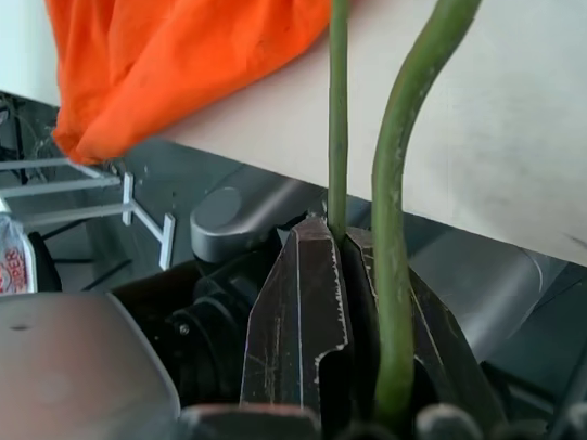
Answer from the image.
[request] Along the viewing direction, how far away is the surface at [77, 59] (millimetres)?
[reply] ~292 millimetres
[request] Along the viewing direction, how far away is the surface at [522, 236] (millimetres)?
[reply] ~138 millimetres
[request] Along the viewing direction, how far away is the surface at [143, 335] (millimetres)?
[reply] ~285 millimetres
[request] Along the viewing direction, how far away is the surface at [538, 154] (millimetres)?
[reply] ~130 millimetres
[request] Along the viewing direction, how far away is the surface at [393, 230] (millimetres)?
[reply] ~61 millimetres
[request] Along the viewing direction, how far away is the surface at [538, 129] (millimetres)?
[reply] ~128 millimetres
